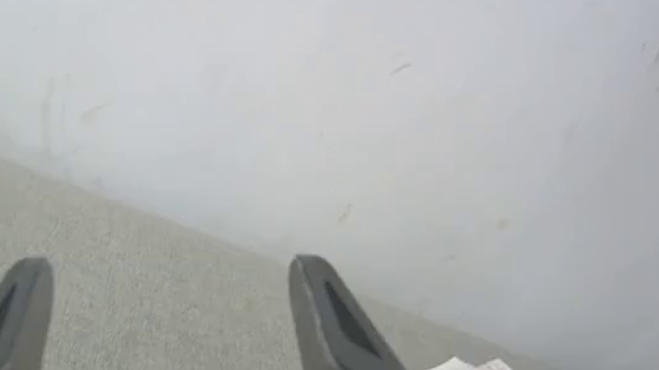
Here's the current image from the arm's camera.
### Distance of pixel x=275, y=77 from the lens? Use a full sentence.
Along the camera's viewing axis, pixel x=275, y=77 is 46.9cm out.

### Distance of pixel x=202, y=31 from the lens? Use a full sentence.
Along the camera's viewing axis, pixel x=202, y=31 is 44.4cm out.

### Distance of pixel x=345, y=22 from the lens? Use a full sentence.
Along the camera's viewing axis, pixel x=345, y=22 is 45.5cm out.

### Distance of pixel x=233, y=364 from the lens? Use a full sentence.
Along the camera's viewing axis, pixel x=233, y=364 is 28.5cm out.

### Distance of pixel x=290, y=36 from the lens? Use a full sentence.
Along the camera's viewing axis, pixel x=290, y=36 is 45.4cm out.

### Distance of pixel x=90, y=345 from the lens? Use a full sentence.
Along the camera's viewing axis, pixel x=90, y=345 is 25.0cm out.

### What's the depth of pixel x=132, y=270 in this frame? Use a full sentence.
The distance between the lens and pixel x=132, y=270 is 30.8cm.

